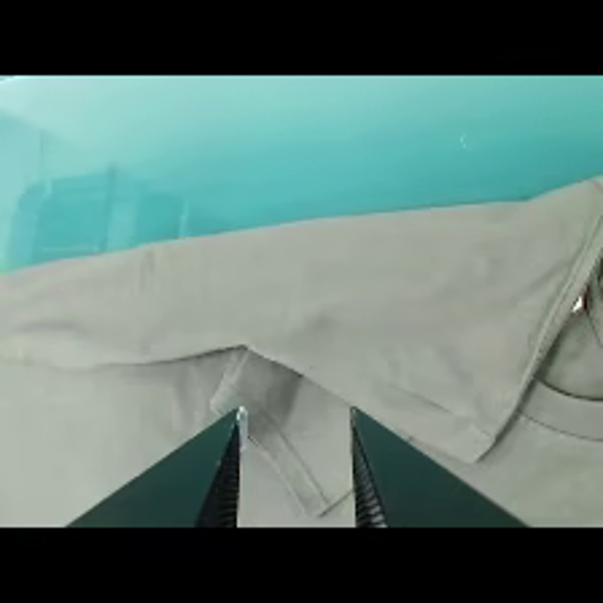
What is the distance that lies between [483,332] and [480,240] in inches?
2.39

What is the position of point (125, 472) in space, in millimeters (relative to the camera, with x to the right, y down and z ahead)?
(-116, 117, 525)

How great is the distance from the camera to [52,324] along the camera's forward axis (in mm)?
573

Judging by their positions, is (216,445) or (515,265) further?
(515,265)

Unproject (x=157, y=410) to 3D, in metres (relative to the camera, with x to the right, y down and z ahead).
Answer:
(-0.088, 0.064, 0.519)

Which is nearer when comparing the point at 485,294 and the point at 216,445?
the point at 216,445

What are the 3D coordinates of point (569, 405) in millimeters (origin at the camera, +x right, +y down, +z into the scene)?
(183, 42, 368)

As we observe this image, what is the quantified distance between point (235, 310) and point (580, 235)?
0.246 meters

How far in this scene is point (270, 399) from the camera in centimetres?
46.4

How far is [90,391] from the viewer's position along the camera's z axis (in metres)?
0.559

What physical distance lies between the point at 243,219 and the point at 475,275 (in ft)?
0.688

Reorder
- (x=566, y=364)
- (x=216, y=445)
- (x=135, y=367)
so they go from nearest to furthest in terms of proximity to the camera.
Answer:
(x=216, y=445) → (x=566, y=364) → (x=135, y=367)

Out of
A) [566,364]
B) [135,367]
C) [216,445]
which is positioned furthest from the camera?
[135,367]

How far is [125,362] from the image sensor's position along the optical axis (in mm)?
534

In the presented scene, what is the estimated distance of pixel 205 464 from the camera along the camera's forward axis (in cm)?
13.0

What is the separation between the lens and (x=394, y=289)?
427mm

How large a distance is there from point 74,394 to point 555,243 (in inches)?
16.37

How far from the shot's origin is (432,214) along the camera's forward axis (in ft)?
1.386

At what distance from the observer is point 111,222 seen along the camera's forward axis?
593 mm

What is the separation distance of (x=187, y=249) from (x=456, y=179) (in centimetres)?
21.8

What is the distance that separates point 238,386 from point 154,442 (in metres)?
0.097

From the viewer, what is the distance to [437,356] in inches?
16.04

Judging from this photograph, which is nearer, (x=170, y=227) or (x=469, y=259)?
(x=469, y=259)
